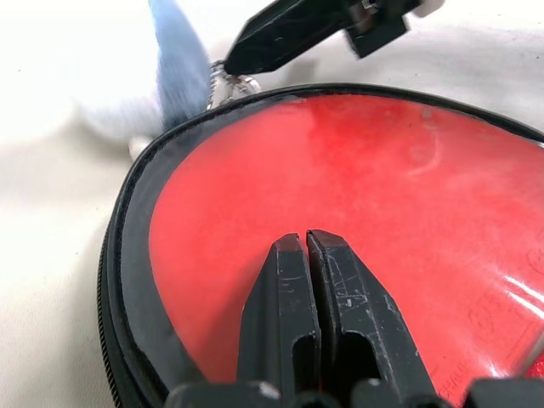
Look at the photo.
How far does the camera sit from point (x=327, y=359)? Its depth is about 2.5 inches.
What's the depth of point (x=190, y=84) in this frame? Estimated at 6.6 inches.
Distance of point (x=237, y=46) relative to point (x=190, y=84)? ~1.2 inches
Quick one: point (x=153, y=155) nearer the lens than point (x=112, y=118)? Yes
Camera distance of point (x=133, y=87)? It's roughly 6.0 inches from the lens.
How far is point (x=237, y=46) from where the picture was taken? That's 6.3 inches.
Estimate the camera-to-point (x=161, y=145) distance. 5.6 inches or so.
